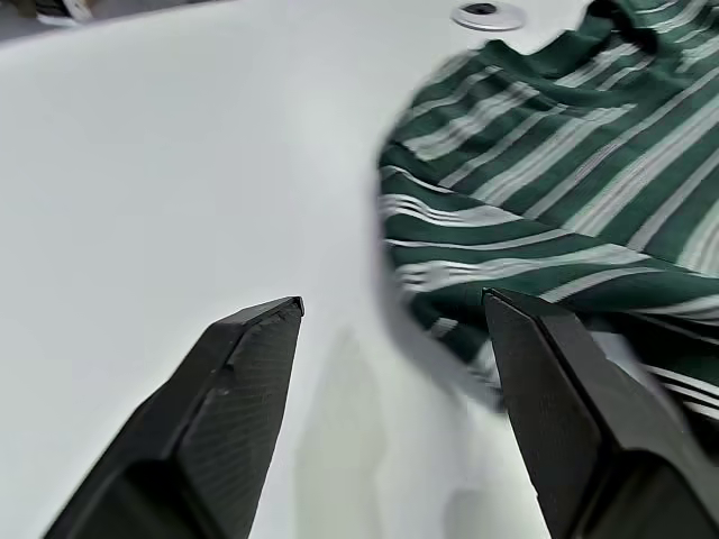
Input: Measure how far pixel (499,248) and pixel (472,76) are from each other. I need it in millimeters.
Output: 158
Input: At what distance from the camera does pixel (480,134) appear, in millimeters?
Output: 218
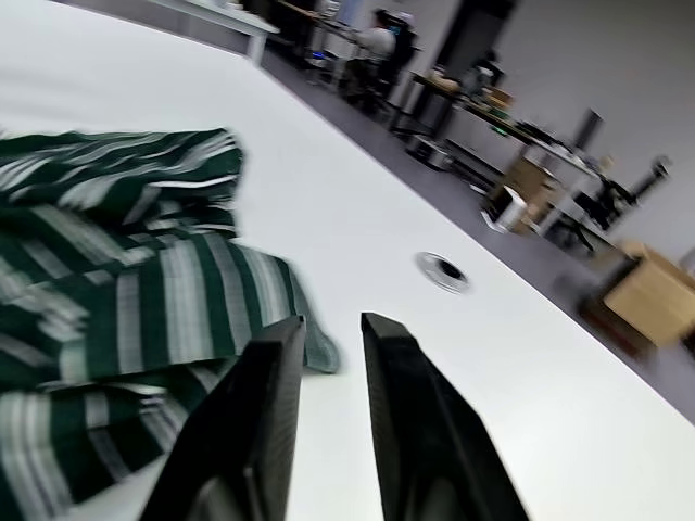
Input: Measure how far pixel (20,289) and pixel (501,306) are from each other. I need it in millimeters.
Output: 368
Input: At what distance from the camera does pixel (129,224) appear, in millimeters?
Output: 204
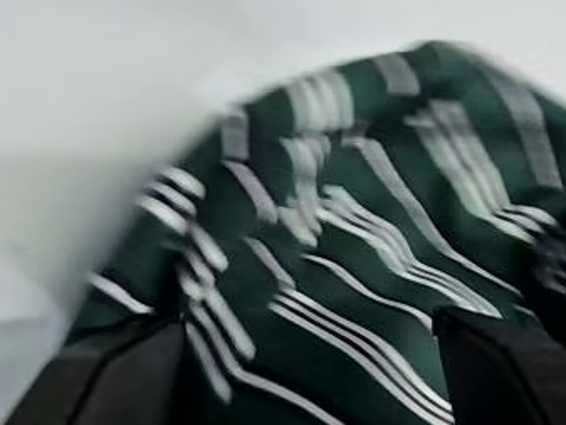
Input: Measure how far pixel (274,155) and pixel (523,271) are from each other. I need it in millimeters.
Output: 83
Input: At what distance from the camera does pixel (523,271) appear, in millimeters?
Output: 145
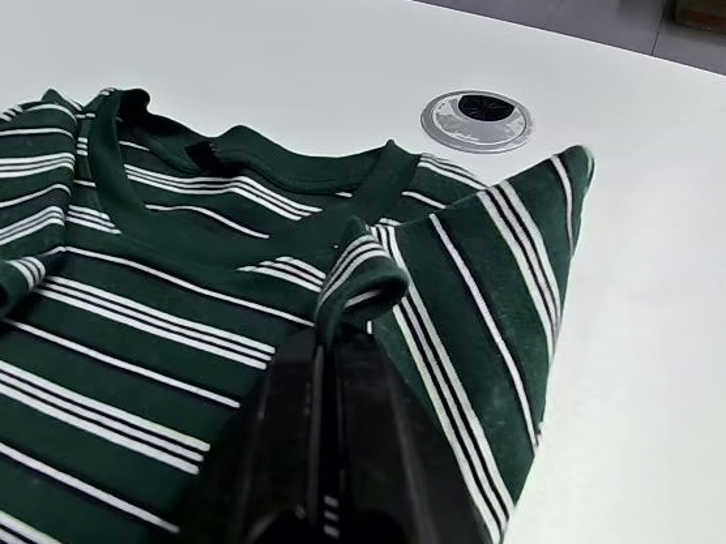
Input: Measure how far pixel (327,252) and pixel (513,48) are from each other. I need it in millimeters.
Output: 221
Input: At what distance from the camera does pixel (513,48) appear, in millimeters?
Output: 275
